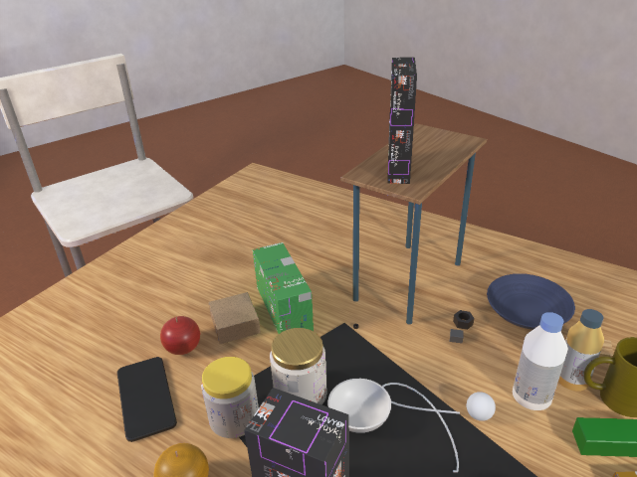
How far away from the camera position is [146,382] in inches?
36.75

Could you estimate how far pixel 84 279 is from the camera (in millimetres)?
1189

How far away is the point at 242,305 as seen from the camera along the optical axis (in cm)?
104.4

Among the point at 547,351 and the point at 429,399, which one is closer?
the point at 547,351

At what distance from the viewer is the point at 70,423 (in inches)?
34.56

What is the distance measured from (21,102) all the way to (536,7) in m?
2.641

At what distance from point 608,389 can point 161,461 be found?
67.4 centimetres

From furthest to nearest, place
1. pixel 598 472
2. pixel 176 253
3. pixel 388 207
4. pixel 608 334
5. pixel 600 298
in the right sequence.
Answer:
pixel 388 207, pixel 176 253, pixel 600 298, pixel 608 334, pixel 598 472

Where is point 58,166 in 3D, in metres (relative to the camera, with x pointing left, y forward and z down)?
(1.474, 3.137, -0.409)

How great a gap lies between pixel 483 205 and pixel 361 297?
1.694m

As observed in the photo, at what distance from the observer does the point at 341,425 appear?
64.3cm

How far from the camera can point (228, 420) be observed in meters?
0.813

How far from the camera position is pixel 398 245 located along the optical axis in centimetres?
125.5

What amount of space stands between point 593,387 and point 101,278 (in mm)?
966

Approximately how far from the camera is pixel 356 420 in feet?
2.812

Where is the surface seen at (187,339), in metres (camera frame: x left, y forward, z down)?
(0.227, 0.962, 0.175)

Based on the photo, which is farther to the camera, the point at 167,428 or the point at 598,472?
the point at 167,428
